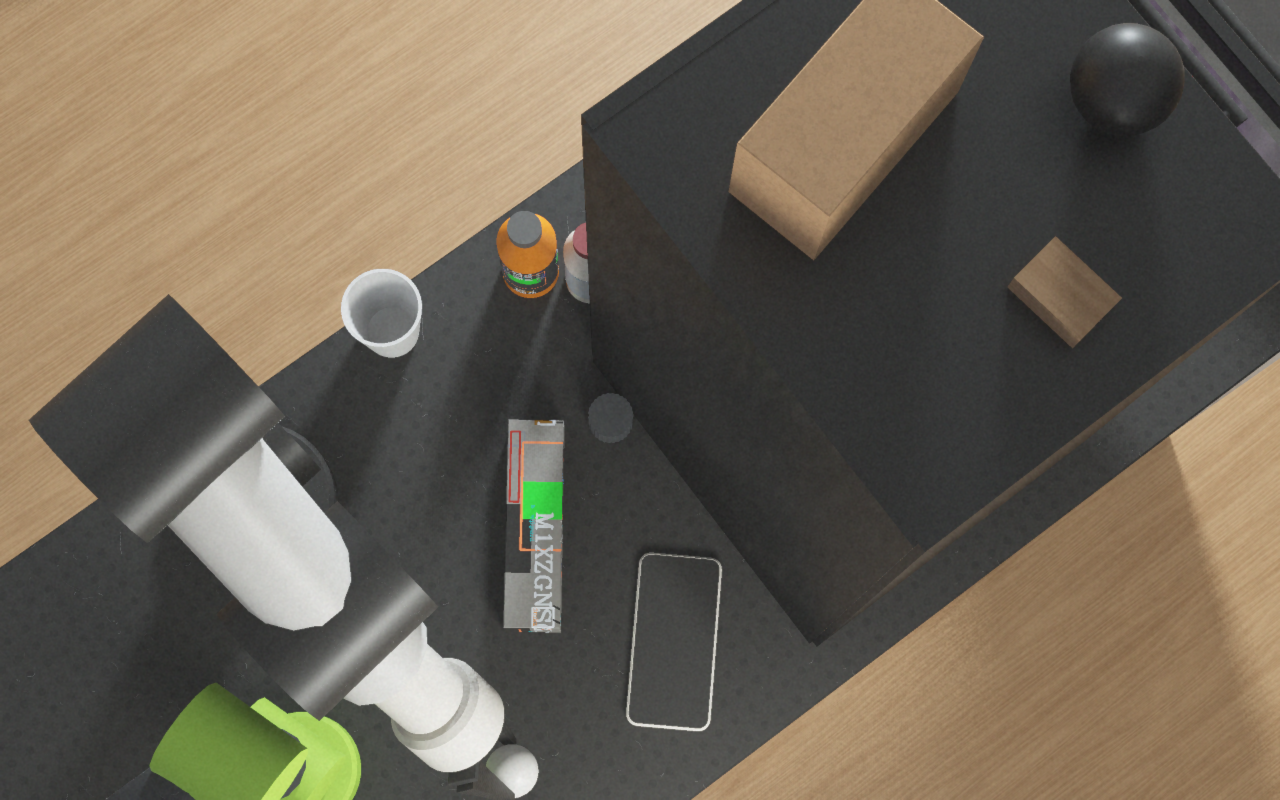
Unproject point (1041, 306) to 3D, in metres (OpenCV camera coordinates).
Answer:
(0.237, -0.055, 1.187)

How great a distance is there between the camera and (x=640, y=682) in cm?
178.2

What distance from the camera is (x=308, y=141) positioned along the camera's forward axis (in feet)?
9.150

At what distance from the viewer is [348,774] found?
1.736m

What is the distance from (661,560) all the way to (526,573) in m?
0.124

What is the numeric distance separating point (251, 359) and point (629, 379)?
44.39 inches

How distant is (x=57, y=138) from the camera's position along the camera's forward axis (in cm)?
278.5

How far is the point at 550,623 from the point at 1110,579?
1.156m

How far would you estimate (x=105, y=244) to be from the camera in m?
2.755

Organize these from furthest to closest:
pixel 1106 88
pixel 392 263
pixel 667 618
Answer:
1. pixel 392 263
2. pixel 667 618
3. pixel 1106 88

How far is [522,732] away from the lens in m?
1.780

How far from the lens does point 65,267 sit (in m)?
2.747

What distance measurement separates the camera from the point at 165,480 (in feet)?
3.980

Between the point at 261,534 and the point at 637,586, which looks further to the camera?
the point at 637,586

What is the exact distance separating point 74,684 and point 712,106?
89.1cm

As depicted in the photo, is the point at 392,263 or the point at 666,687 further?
the point at 392,263

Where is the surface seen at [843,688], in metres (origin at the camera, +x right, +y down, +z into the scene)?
(0.268, 0.380, 2.642)
